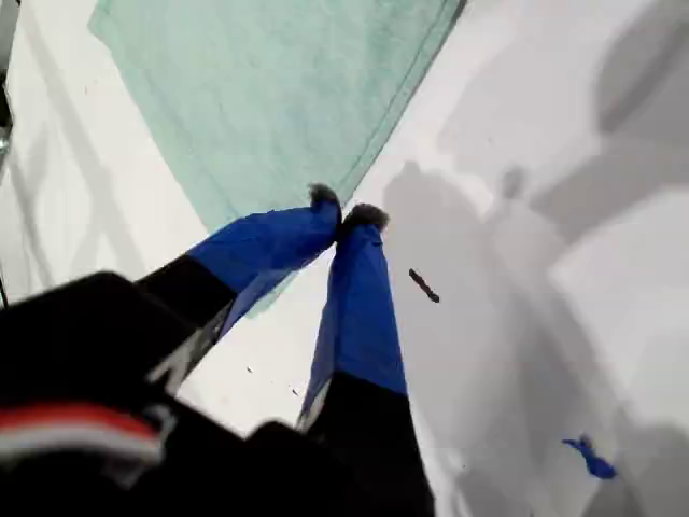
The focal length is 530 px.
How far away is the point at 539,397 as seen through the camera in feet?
0.500

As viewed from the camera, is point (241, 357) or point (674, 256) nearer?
point (674, 256)

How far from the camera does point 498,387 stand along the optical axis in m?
0.160

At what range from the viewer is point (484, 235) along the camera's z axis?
15.5 cm

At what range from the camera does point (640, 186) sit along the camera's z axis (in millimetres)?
129

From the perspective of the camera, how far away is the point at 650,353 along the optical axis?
133 millimetres

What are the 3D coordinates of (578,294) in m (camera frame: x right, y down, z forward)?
(0.063, 0.010, 0.141)

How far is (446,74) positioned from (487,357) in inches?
3.36

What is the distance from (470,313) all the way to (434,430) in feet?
0.143

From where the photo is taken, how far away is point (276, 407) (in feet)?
0.760

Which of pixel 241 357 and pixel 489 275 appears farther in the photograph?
pixel 241 357

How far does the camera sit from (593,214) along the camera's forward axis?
13.6 cm

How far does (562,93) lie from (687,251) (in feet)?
0.161

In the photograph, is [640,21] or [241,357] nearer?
[640,21]

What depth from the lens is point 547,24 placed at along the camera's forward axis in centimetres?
13.6

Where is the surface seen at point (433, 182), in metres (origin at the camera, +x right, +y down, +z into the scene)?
(0.029, -0.024, 0.163)

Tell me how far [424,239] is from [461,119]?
0.126 feet

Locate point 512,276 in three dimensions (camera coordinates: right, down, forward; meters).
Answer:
(0.049, 0.005, 0.152)

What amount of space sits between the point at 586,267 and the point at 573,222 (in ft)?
0.040

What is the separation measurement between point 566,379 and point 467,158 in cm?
6.8

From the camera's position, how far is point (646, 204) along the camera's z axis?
0.422 feet
